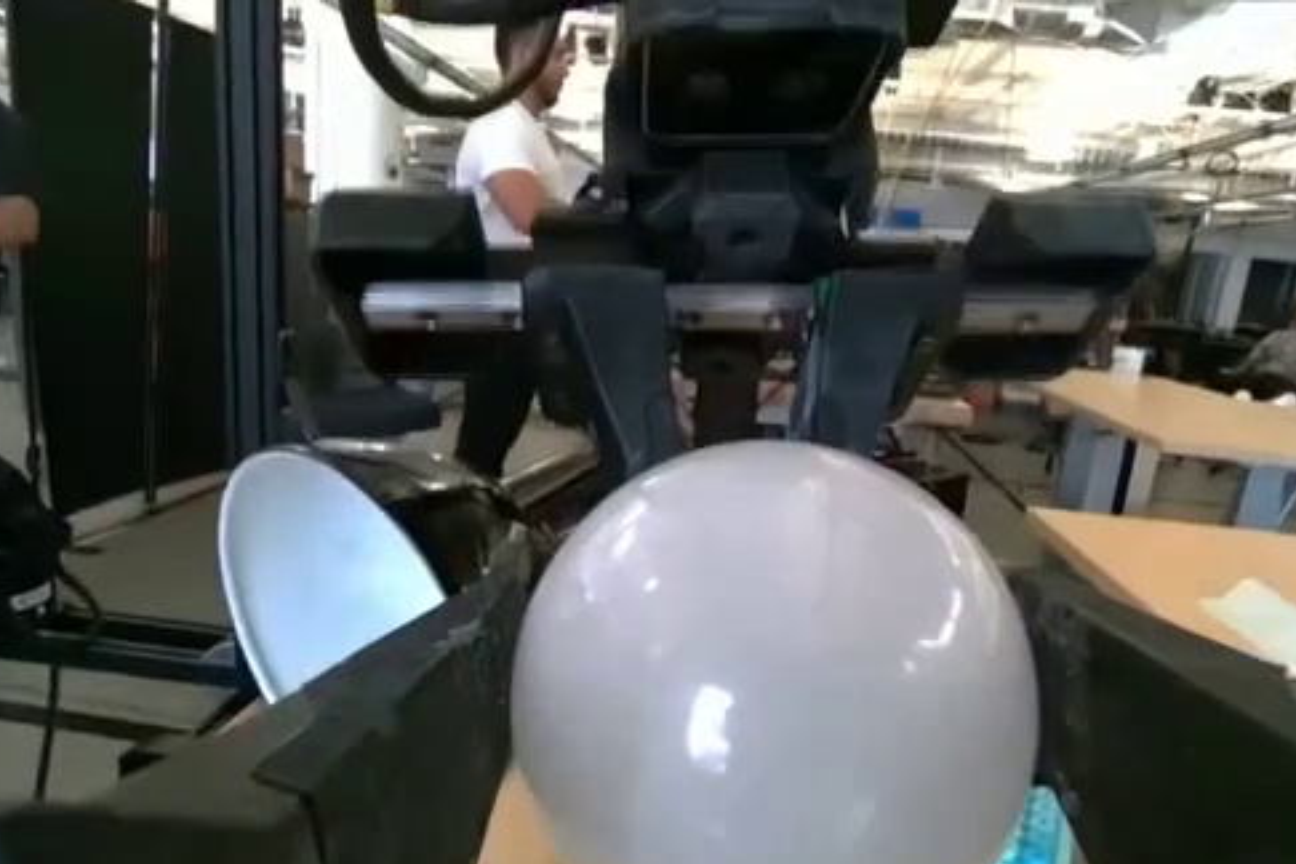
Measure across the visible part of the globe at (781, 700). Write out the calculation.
True span ≈ 5.6 cm
Edges: (513, 700), (1036, 700)
Span in the image = 1036 - 513 = 523 px
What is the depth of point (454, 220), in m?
0.178
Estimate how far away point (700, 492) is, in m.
0.096
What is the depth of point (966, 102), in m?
4.727
